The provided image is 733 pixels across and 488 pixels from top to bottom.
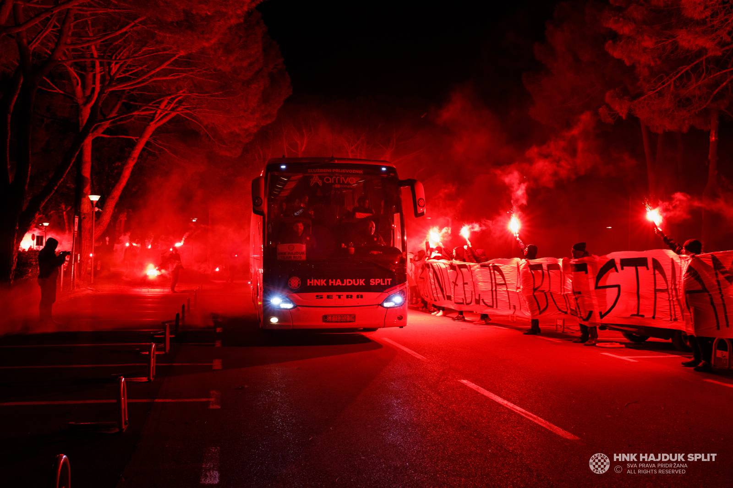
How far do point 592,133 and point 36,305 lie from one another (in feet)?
71.1

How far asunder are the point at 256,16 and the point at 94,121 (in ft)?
26.3

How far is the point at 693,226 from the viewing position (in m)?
27.4

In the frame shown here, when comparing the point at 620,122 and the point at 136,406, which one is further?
the point at 620,122

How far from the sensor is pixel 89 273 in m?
32.9

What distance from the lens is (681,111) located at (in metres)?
20.0

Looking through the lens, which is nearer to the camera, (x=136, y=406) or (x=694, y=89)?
(x=136, y=406)

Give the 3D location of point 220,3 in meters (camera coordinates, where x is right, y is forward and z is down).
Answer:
(-3.87, 16.91, -6.36)

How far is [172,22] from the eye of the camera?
18.8m

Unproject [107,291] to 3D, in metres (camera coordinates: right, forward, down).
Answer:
(-11.91, 29.41, 2.18)

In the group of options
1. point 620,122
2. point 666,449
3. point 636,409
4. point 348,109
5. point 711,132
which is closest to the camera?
point 666,449

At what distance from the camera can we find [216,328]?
47.3 feet

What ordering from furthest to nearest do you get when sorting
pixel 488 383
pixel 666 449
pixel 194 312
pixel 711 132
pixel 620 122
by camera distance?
pixel 620 122 → pixel 711 132 → pixel 194 312 → pixel 488 383 → pixel 666 449

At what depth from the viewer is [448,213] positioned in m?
40.5

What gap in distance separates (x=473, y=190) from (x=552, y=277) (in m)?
25.2

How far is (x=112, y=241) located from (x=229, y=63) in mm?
32797

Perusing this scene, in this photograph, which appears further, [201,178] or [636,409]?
[201,178]

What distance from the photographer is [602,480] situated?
4547 mm

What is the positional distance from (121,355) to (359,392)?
4.89 meters

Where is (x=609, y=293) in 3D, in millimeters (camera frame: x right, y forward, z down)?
(4457, 11711, 910)

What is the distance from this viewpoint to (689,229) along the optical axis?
89.6 ft

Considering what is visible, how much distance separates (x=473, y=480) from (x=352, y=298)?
6.97 metres

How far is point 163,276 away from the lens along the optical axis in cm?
4184
